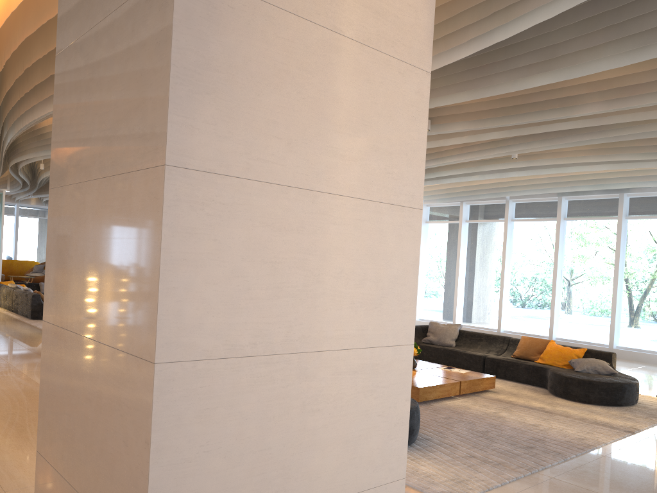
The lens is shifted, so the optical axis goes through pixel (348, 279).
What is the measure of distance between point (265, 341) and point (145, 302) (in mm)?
449

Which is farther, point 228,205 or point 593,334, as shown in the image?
point 593,334

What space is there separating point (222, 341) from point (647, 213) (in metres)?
12.1

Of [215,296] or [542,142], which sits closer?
[215,296]

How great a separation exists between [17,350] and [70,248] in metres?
7.55

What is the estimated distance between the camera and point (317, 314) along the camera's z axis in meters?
2.24

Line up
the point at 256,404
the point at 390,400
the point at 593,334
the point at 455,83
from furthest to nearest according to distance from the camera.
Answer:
the point at 593,334 > the point at 455,83 > the point at 390,400 > the point at 256,404

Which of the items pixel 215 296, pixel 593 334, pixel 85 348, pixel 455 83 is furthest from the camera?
pixel 593 334

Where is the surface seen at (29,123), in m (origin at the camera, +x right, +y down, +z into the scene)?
(-5.18, -2.53, 9.26)

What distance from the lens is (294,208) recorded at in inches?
83.9

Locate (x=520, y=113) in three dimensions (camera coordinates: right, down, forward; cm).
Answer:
(213, -204, 702)

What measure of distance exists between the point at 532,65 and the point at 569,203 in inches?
325

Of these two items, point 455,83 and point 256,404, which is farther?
point 455,83

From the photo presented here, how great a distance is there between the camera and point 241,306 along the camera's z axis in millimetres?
1998

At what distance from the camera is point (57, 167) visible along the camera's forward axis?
261cm

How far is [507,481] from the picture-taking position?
14.4 ft

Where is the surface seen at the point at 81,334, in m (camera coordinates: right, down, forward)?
(-1.08, 0.22, 2.30)

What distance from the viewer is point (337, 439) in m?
2.34

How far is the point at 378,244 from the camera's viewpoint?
2.44 meters

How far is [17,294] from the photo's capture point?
13419 mm

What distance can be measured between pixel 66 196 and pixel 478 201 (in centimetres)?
1333

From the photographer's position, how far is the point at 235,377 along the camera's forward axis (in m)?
1.99

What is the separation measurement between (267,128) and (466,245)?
13672 millimetres
